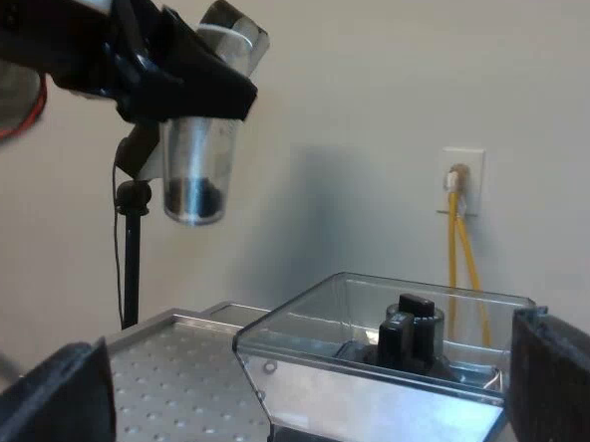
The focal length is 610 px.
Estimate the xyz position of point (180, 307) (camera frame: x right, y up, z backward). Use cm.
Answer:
(-27.4, -20.7, -145.9)

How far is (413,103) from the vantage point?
3.761 ft

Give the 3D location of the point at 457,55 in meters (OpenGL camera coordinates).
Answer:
(0.291, 0.297, -1.101)

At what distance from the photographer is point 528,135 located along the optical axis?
3.510ft

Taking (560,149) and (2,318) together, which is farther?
(2,318)

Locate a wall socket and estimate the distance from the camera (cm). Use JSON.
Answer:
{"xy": [461, 181], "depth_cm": 111.5}

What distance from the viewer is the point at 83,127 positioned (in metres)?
1.521

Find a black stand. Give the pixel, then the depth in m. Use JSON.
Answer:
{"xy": [129, 246], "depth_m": 1.055}

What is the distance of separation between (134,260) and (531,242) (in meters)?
0.700

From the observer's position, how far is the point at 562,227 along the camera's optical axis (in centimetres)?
105.9

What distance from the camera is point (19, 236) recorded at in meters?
1.682

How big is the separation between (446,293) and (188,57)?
0.720 ft

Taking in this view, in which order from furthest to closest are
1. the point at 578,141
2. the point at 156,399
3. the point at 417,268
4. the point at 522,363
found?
1. the point at 417,268
2. the point at 578,141
3. the point at 156,399
4. the point at 522,363

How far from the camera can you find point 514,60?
41.94 inches

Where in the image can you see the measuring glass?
(200, 156)

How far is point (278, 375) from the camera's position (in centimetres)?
29.3

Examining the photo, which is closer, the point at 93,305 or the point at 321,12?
the point at 321,12

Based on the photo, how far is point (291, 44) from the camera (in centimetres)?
124.1

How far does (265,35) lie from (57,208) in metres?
0.856

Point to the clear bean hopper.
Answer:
(390,335)
